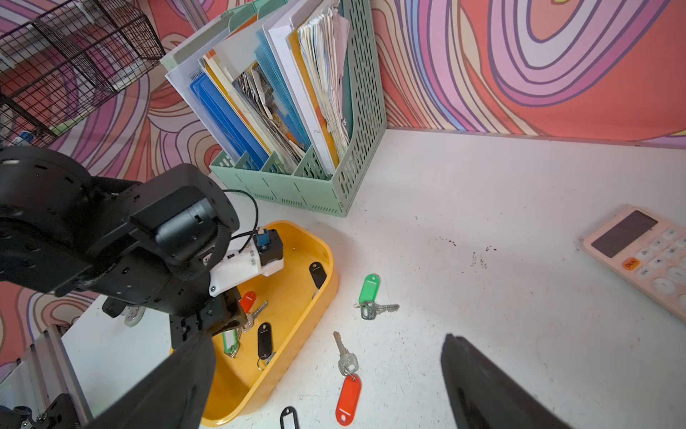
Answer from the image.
<question>Where does the red tag @ (351, 389) sit laterally compared with the fingertips? Roughly is fine. Reply in plain English.</question>
<answer>The left/right gap between the gripper fingers and the red tag @ (351, 389) measures 1 inch to the right.</answer>
<question>Where does the silver key @ (370, 309) sit laterally compared with the fingertips? Roughly is fine. Reply in plain English.</question>
<answer>The left/right gap between the gripper fingers and the silver key @ (370, 309) measures 2 inches to the right.</answer>
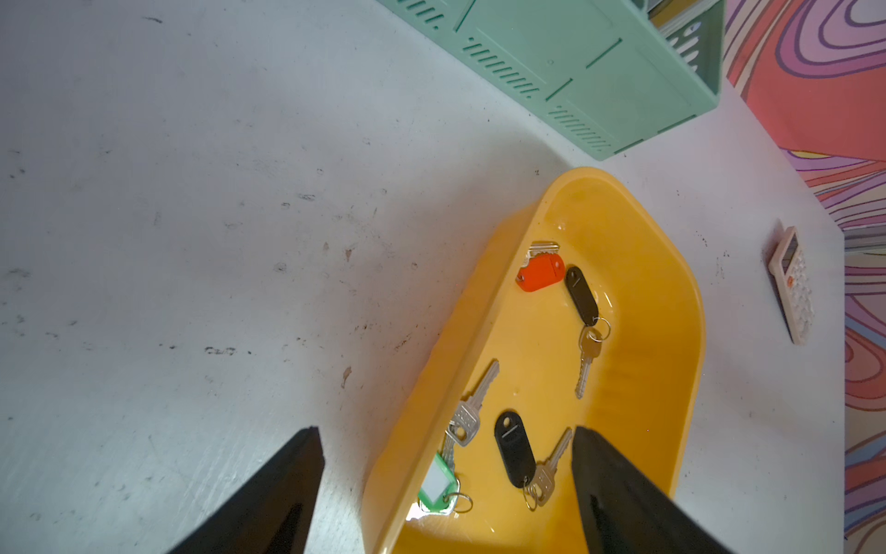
<question>Where does the black key @ (512, 439) sit laterally compared with the fingertips? Roughly is fine. Reply in plain English.</question>
<answer>The left/right gap between the gripper fingers and the black key @ (512, 439) measures 2 inches to the right.</answer>
<question>Where does the red tag sit laterally compared with the fingertips? Roughly is fine. Reply in plain English.</question>
<answer>The left/right gap between the gripper fingers and the red tag measures 3 inches to the right.</answer>
